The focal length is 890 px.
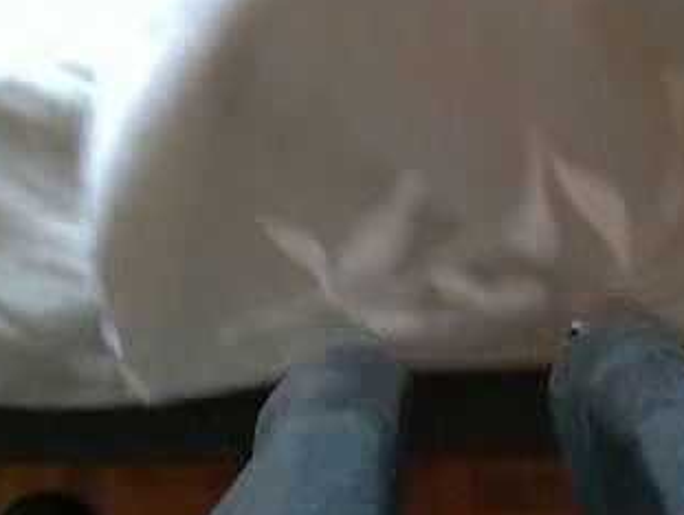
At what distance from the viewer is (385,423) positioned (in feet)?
0.242

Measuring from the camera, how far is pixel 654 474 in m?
0.064

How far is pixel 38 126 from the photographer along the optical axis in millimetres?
291

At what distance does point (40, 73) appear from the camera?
285 millimetres

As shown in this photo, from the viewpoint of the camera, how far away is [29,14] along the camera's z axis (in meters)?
0.286

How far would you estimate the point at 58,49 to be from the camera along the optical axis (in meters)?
0.285

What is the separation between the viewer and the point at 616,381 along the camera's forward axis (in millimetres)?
78

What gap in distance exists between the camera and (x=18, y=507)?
0.689 metres

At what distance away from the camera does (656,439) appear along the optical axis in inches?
2.63
